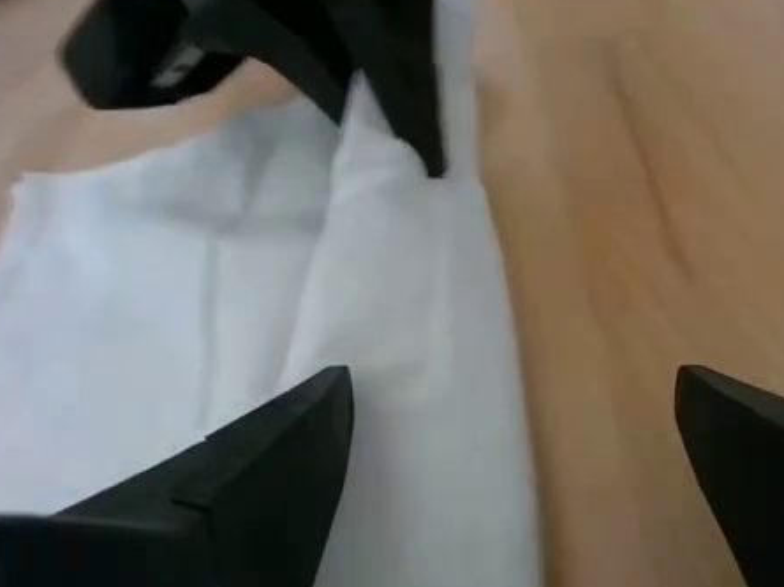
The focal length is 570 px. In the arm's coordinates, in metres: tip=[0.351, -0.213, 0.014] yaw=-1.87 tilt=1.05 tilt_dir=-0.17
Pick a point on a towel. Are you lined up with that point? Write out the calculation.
Towel: pixel (242, 260)
Where the gripper would land, going straight down: (531, 455)
Gap right in the picture ≈ -0.095 m
Gap up in the picture ≈ 0.083 m
Picture right, in the arm's axes = (cos(yaw), sin(yaw)) = (cos(-1.87), sin(-1.87)) = (-0.295, -0.956)
Picture up, in the arm's axes = (-sin(yaw), cos(yaw)) = (0.956, -0.295)
Move = gap right * picture right + gap up * picture up = -0.095 * (-0.295, -0.956) + 0.083 * (0.956, -0.295) = (0.107, 0.066) m
New position = tip + move = (0.351, -0.213) + (0.107, 0.066) = (0.458, -0.147) m
Distance to move = sqrt(0.107^2 + 0.066^2) = 0.126 m
Lined up (within 0.02 m)? 0.126 >= 0.02, so no
